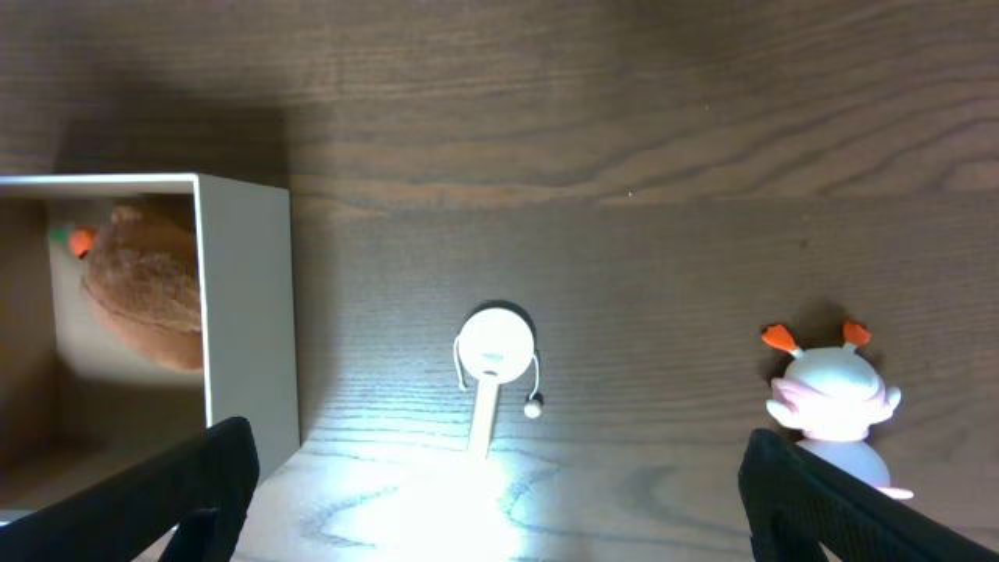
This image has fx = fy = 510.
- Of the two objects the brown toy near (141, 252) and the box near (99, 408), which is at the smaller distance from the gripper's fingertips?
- The brown toy
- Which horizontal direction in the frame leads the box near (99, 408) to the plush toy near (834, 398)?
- Right
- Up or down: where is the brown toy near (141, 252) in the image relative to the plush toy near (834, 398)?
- Up
